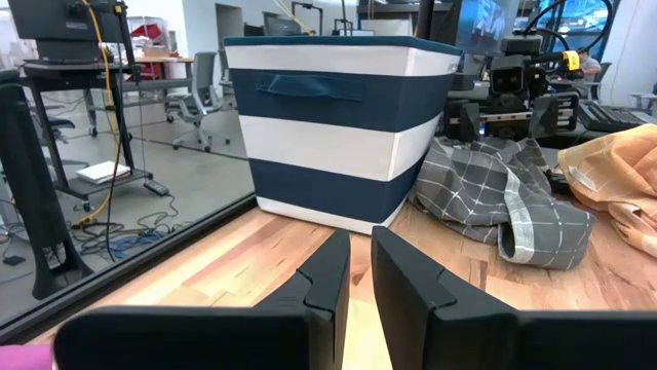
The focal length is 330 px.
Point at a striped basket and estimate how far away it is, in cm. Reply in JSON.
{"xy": [341, 96], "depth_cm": 39.9}
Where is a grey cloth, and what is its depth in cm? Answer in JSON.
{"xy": [482, 185], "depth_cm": 50.9}
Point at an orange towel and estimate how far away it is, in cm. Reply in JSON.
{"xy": [608, 165], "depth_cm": 54.3}
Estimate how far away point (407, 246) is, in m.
0.089
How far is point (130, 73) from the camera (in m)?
2.623
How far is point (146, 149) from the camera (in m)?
4.150
